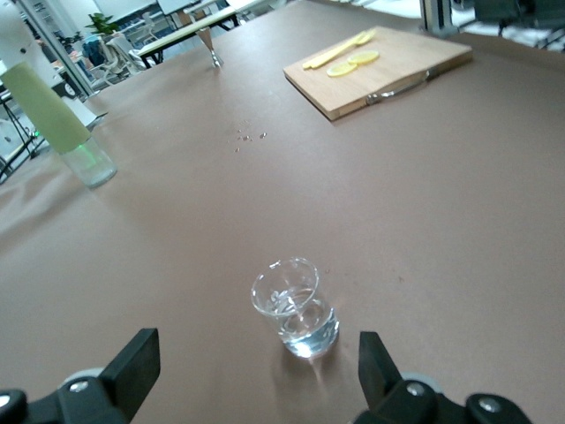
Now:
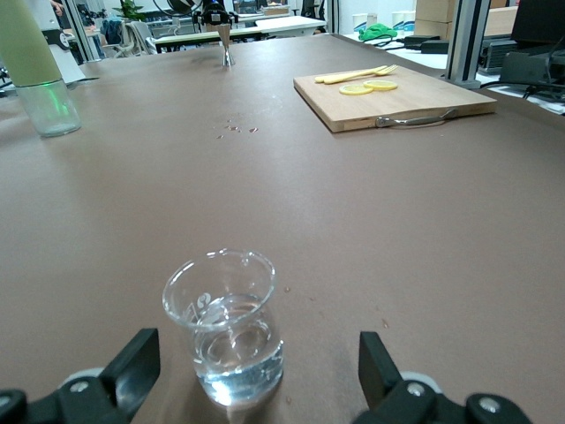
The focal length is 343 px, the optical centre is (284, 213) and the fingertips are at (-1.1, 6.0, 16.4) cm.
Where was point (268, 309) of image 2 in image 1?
[318, 291]
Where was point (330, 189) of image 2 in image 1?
[341, 179]
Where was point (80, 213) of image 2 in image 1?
[153, 249]
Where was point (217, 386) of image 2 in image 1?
[298, 346]
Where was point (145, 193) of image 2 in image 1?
[195, 219]
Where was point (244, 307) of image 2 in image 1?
[301, 293]
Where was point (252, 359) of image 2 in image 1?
[316, 326]
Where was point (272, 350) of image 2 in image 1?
[327, 316]
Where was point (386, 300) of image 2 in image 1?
[400, 263]
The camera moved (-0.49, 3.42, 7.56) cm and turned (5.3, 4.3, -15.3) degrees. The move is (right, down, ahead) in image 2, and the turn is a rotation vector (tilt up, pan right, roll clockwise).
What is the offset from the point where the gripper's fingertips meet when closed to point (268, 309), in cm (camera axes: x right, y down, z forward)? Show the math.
Match in image 1: (318, 291)
Lens distortion: small, but the parallax is too slight for a reliable depth
Estimated depth ≈ 20.4 cm
Right of the camera = (x − centre x) × depth / focal length = (268 − 284) × 20.4 / 343 = -1.0 cm
Down from the camera = (y − centre y) × depth / focal length = (309 − 213) × 20.4 / 343 = 5.7 cm
From the fingertips = (right, down, depth) − fingertips = (-1.0, 5.7, 20.4) − (-1.1, 6.0, 16.4) = (0.1, -0.3, 4.0) cm
Between the fingers? no
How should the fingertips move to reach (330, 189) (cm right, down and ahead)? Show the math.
Match in image 1: (341, 179)
Lens distortion: small
With the camera's turn undone = (341, 179) rotated by (-5.3, -4.3, 15.3) degrees = (318, 223)
Shift in y = 223 − 189 = 34 px
Pixels from centre = 223 − 213 = 10 px
Depth = (focal length × move down − pixels from centre × move ahead) / shift = (343 × 3.42 − 10 × 7.56) / 34 = (1173.06 − 75.6) / 34 = 1097.46 / 34 = 32.3 cm
Right of the camera = (x − centre x) × depth / focal length = (330 − 284) × 32.3 / 343 = 4.3 cm
Down from the camera = (y − centre y) × depth / focal length = (189 − 213) × 32.3 / 343 = -2.3 cm
From the fingertips = (right, down, depth) − fingertips = (4.3, -2.3, 32.3) − (-1.1, 6.0, 16.4) = (5.4, -8.3, 15.9) cm
Between the fingers? no
